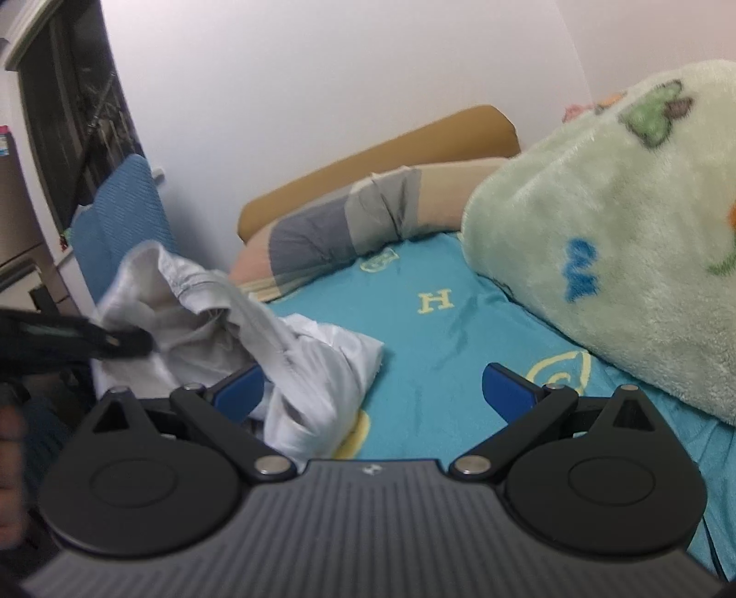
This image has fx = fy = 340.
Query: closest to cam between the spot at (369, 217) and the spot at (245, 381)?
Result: Between the spot at (369, 217) and the spot at (245, 381), the lens is nearest to the spot at (245, 381).
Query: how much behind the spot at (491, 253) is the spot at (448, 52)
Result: The distance from the camera to the spot at (448, 52) exceeds that to the spot at (491, 253) by 50.2 centimetres.
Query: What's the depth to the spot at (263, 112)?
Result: The spot at (263, 112) is at a depth of 94.2 centimetres.
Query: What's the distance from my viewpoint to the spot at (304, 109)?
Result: Relative to the camera, the spot at (304, 109) sits at a depth of 93.3 centimetres.
